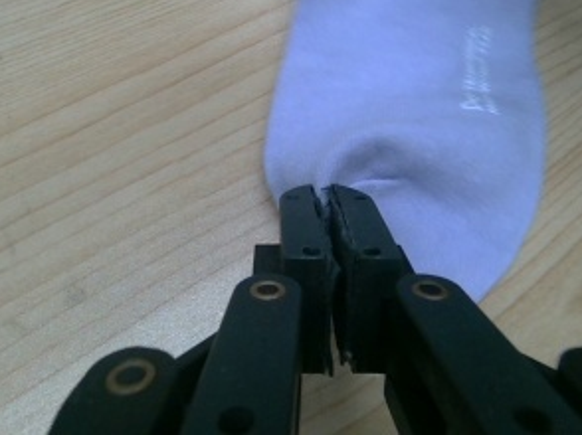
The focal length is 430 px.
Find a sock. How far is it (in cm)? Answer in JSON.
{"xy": [406, 121], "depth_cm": 11.1}
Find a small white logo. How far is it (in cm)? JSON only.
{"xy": [476, 101], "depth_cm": 11.8}
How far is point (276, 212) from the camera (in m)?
0.12
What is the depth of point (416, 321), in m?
0.06
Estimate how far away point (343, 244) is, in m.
0.08
